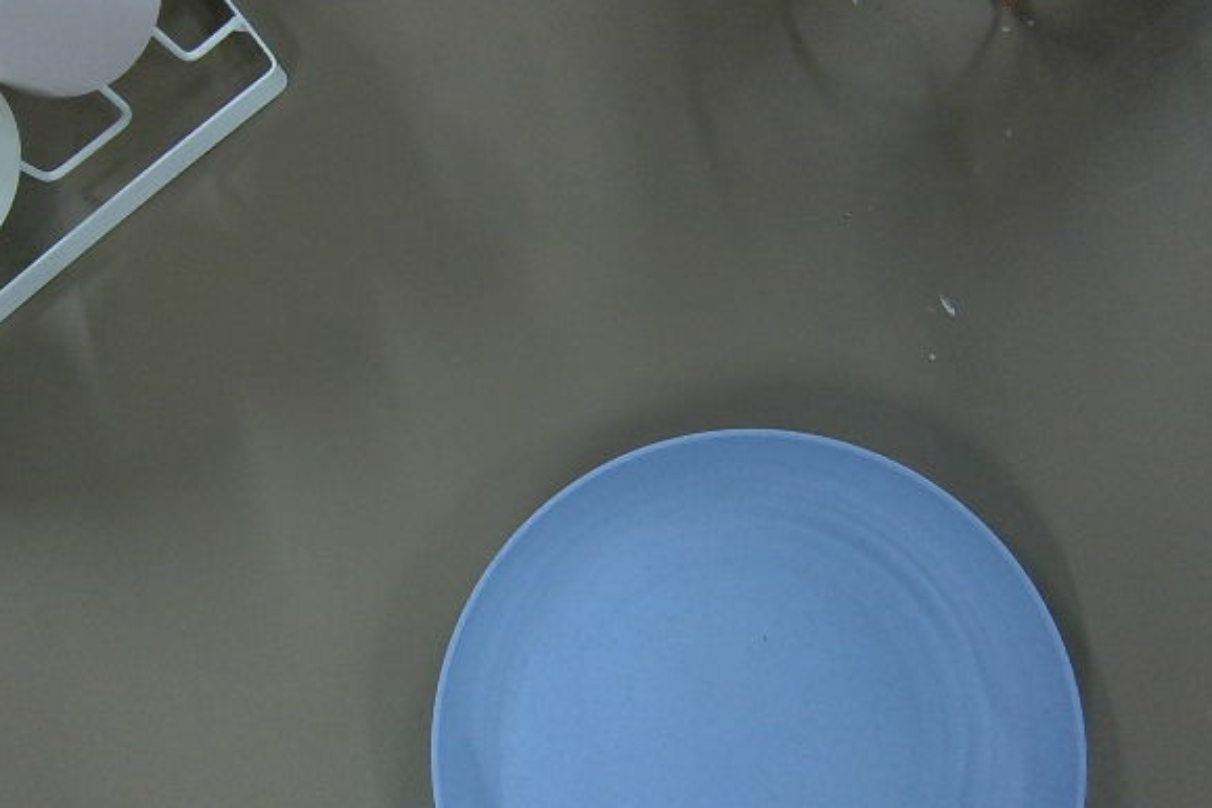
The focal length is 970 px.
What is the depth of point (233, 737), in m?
0.376
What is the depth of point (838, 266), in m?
0.377
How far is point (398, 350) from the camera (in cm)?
38.4
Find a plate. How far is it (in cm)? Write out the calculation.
Location: (762, 731)
Edge pixels: (436, 706), (1079, 706)
Size in pixels = 1079 - 436 = 643 px
Real size: about 22.8 cm
Distance from the camera = focal length * real size / size in pixels = 970 * 22.8 / 643 = 34.4 cm
